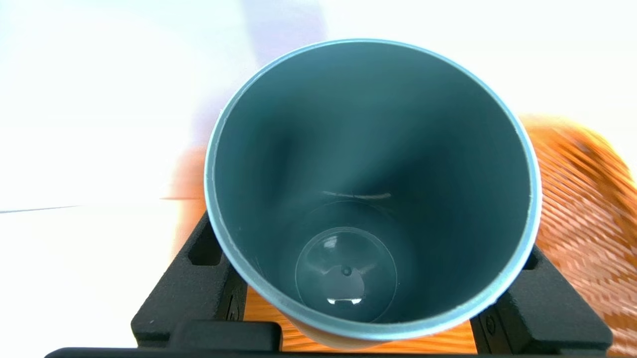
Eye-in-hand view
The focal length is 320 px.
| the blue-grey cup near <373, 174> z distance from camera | 14.3cm. |
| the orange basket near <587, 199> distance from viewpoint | 26.4cm. |
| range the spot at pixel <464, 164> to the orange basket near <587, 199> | 24.2cm. |
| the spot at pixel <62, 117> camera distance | 36.0cm. |
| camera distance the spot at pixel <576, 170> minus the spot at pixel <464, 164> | 17.1cm. |
